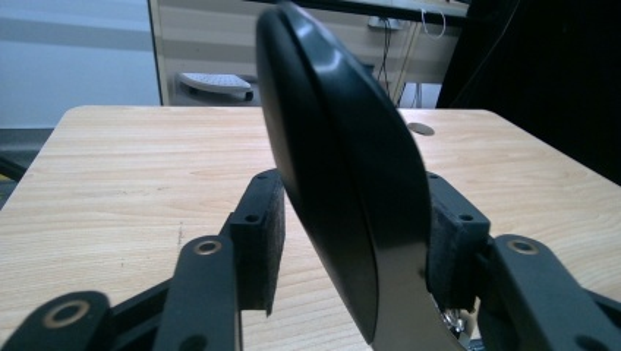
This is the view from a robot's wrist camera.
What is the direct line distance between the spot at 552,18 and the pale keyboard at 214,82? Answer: Estimated: 167 cm.
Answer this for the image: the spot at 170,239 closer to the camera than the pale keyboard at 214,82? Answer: yes
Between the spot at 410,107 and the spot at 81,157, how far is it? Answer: About 180 cm.
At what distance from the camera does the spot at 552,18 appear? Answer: Around 126 cm.
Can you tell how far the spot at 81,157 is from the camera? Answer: The camera is 36 cm from the spot at 81,157.
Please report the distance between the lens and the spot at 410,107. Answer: I'd estimate 190 cm.
